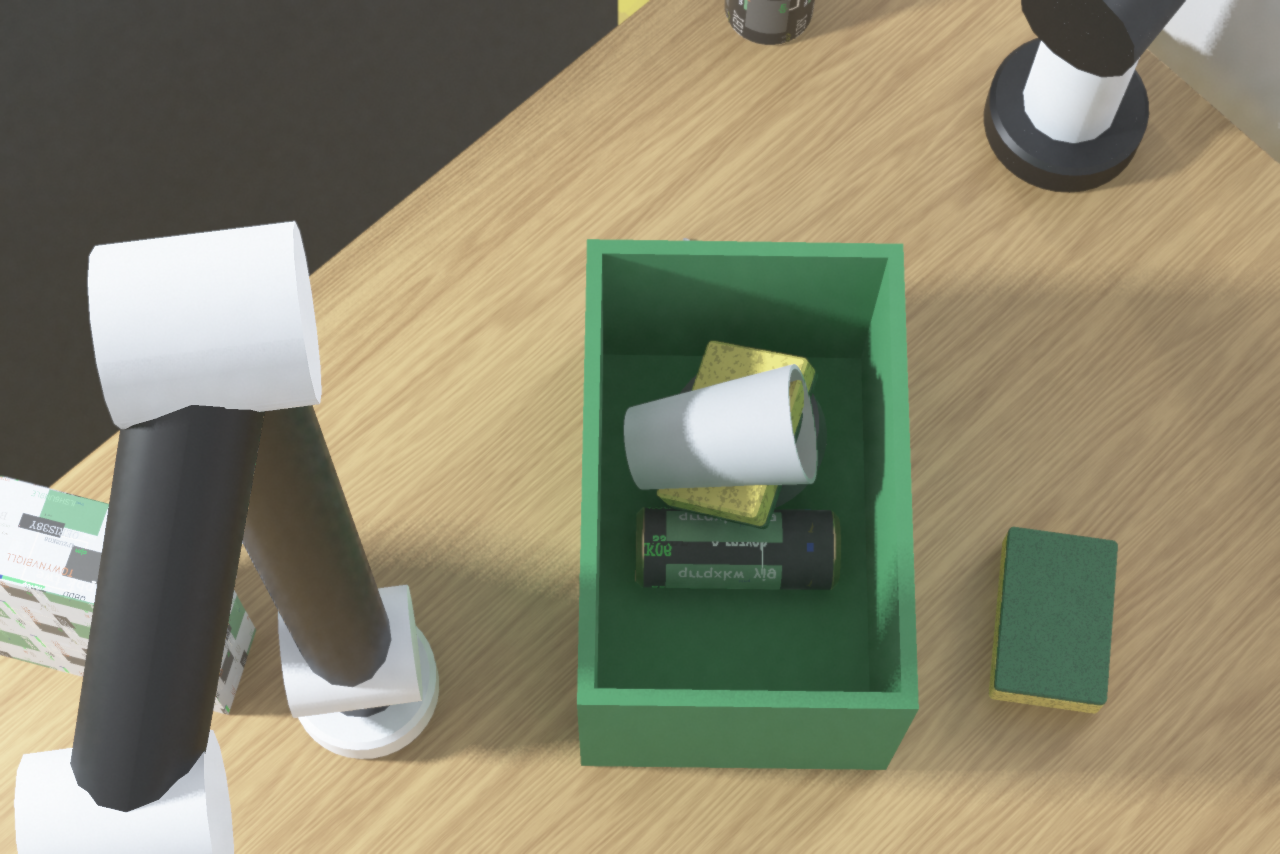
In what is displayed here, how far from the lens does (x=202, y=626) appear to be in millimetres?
930

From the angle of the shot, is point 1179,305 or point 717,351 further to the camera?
point 1179,305

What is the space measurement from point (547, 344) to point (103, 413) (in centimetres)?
81.6

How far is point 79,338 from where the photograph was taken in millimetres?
2102

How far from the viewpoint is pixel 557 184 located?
1.631 m

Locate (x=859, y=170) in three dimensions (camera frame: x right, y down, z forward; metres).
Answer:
(0.159, -0.186, 1.638)

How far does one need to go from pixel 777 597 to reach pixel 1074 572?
0.648 ft

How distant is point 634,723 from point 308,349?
536mm

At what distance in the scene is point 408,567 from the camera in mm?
1529

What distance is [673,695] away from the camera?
1.326 m

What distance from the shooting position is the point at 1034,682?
1.476 m

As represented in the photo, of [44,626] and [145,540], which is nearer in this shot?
[145,540]

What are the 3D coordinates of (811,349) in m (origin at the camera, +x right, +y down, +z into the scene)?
(0.119, -0.054, 1.569)

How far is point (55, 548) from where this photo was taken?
1.296 m

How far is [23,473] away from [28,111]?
0.554m

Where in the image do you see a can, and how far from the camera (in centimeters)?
[738, 551], 147.9 centimeters

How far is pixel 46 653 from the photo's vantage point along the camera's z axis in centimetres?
145.6
